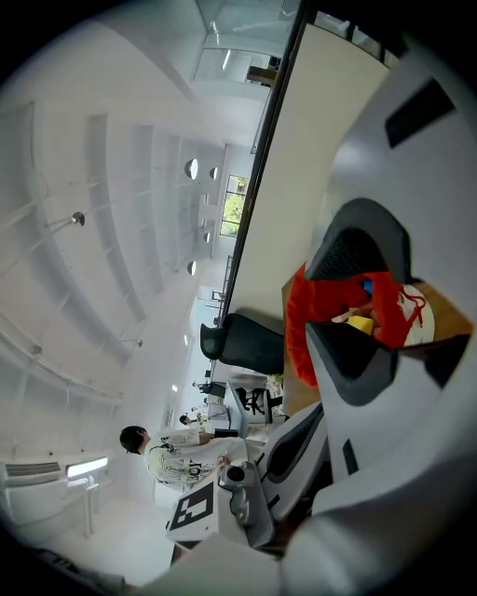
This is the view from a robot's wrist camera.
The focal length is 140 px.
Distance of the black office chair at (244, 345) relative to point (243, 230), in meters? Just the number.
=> 0.69
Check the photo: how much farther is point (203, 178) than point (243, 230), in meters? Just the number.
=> 3.86
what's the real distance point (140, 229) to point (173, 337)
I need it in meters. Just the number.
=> 3.69
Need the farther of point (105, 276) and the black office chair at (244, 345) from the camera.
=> point (105, 276)
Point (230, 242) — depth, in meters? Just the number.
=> 5.62
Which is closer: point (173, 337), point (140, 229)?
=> point (140, 229)
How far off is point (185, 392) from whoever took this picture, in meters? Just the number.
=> 4.73
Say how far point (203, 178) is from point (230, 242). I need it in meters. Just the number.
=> 2.85
